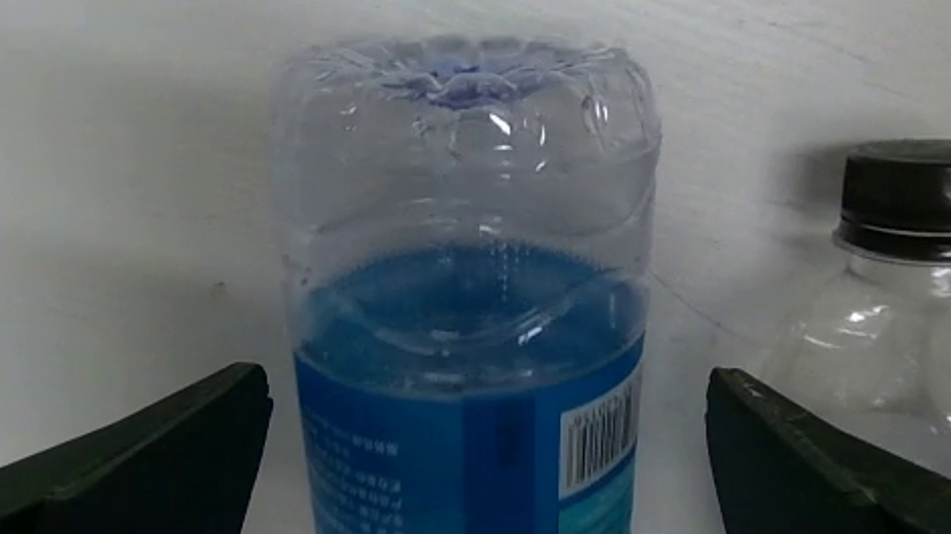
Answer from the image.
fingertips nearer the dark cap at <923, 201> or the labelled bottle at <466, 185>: The labelled bottle.
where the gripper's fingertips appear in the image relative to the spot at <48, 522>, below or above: Above.
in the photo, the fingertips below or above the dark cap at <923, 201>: Below.
